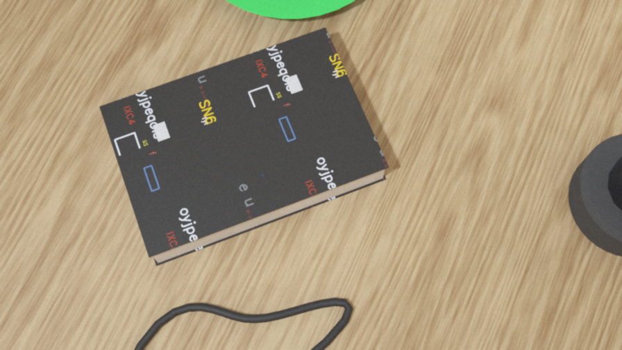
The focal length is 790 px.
How far is the spot at pixel (26, 123) to the book at (241, 145), in centimetres? No need to be exact.
Approximately 17 cm
depth from camera for the book at (241, 145)
Answer in centimetres. No need to be exact.
Approximately 55 cm
Guess how far the spot at pixel (264, 64) is from the lens. Answer in centimetres. No need to be exact.
Approximately 57 cm
How far does the spot at pixel (484, 232) lie from the point of view of this shot, in centimetres? No need to be exact.
Approximately 55 cm
Estimate the camera's range to the spot at pixel (555, 260). Answer in centimetres. No need to be exact.
Approximately 55 cm
